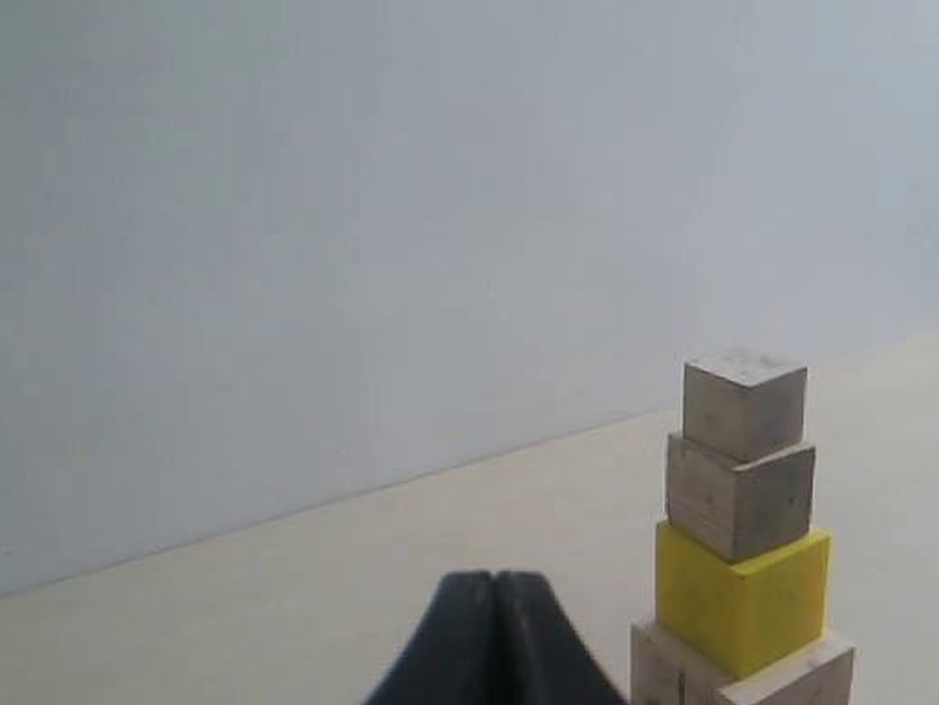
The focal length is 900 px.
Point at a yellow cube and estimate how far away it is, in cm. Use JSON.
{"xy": [749, 612], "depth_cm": 42.6}
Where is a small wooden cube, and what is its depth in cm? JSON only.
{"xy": [742, 392], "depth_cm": 39.5}
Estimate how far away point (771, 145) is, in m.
0.870
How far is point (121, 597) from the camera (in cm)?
66.6
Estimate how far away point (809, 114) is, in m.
0.880
